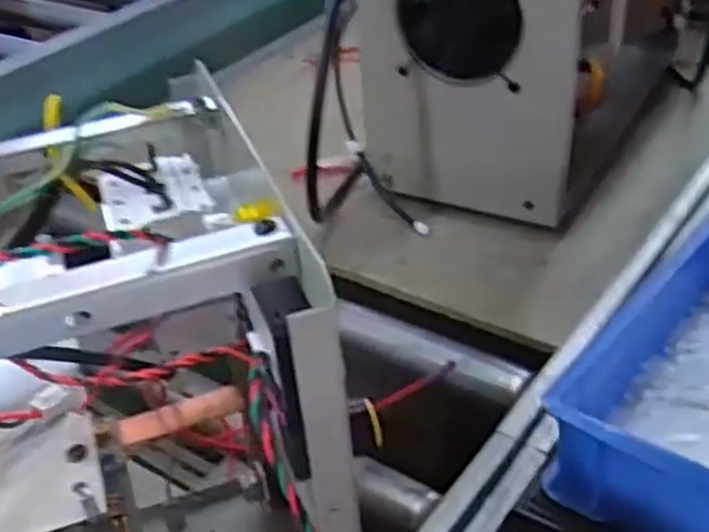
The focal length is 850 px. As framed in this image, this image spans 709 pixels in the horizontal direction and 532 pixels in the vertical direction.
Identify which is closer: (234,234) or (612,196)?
(234,234)

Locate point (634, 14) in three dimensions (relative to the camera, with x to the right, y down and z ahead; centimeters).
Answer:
(34.2, -30.8, 107.4)

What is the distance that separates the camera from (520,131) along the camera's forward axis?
76.0 cm

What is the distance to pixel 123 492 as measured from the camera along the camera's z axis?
1.326 feet

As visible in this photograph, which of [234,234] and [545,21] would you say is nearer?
[234,234]

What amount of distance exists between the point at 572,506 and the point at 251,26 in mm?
1154

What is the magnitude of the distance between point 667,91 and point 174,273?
940 mm

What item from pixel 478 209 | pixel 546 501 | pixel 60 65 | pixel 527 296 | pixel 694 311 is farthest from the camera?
pixel 60 65

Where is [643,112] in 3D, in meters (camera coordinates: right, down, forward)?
(0.337, -0.179, 1.019)

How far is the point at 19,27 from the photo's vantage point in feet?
6.301

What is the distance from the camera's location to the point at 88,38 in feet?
4.511

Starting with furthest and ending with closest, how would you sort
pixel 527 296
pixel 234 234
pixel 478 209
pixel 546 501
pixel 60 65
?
pixel 60 65, pixel 478 209, pixel 527 296, pixel 546 501, pixel 234 234

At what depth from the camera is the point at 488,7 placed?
0.720 metres

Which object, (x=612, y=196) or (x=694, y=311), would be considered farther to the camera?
(x=612, y=196)

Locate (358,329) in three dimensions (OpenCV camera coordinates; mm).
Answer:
(3, 57, 750)

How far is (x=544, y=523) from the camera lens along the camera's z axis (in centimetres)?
53.8

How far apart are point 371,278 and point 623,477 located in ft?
1.098

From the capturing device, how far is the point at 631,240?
846 mm

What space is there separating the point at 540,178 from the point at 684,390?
0.268m

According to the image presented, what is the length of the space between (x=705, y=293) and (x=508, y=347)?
15.5cm

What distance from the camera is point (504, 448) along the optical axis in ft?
1.948

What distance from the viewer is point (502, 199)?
31.58 inches

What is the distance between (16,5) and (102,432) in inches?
67.65
